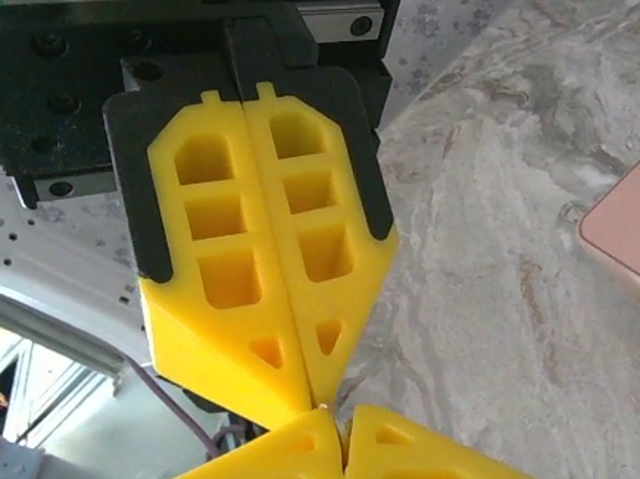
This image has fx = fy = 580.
Is it the case that the surface at (439, 109) lies farther from the camera than the surface at (500, 451)? -> yes
Which has more distance from the camera: the surface at (628, 265) or the surface at (396, 404)? -> the surface at (396, 404)
Which one is less deep in the scene, the surface at (89, 41) or the surface at (386, 346)? -> I'd say the surface at (89, 41).
How far off is the surface at (521, 243) from whoever took this picture? (Unit: m) -> Maybe 0.496m.
